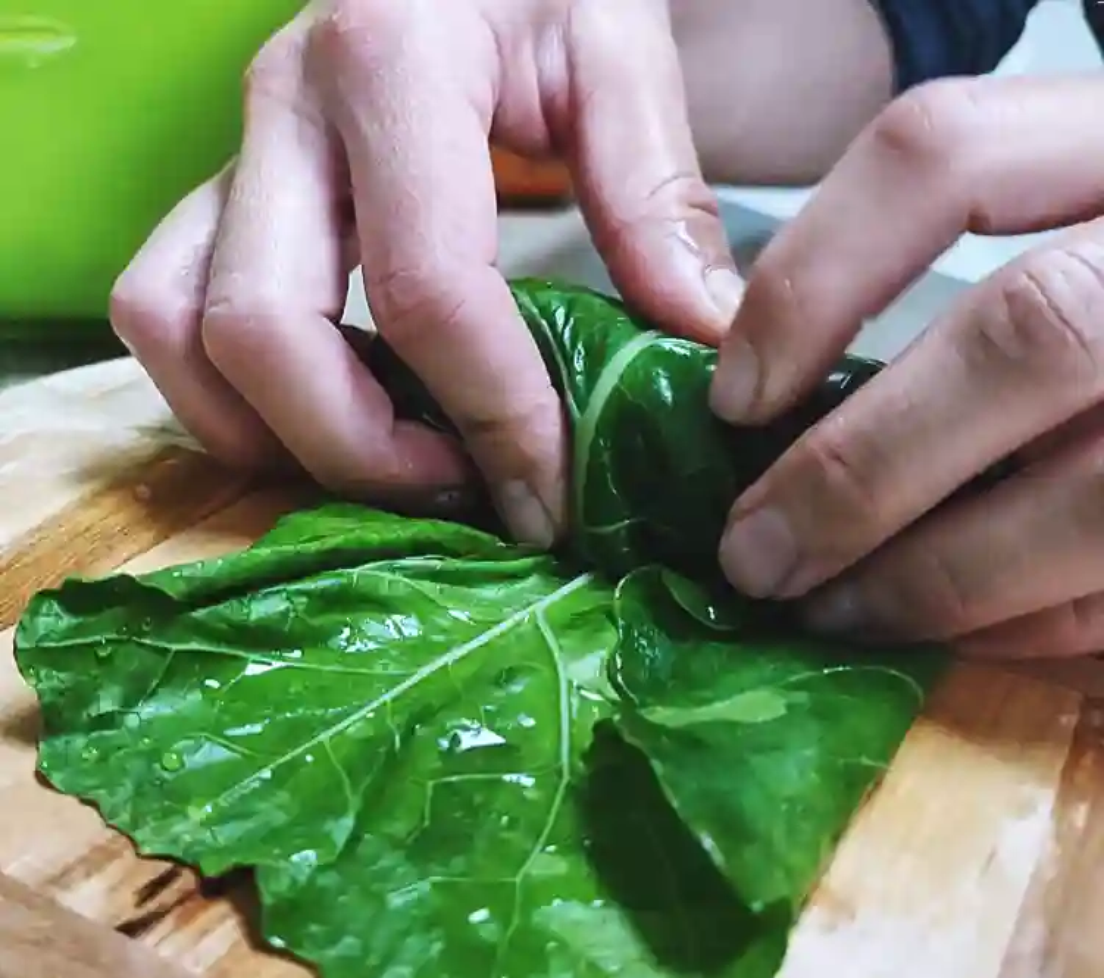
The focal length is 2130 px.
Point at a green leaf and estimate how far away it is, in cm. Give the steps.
Location: (313, 681)
Opposite edges: (44, 725), (613, 633)
Span in pixels = √((613 - 44)² + (725 - 633)²) = 576 px
Actual span ≈ 9.0 cm
Depth = focal length · actual span / span in pixels = 2130 · 9.0 / 576 = 33.3 cm
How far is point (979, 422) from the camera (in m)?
0.323
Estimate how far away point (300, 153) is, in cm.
39.0
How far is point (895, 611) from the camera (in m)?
0.347
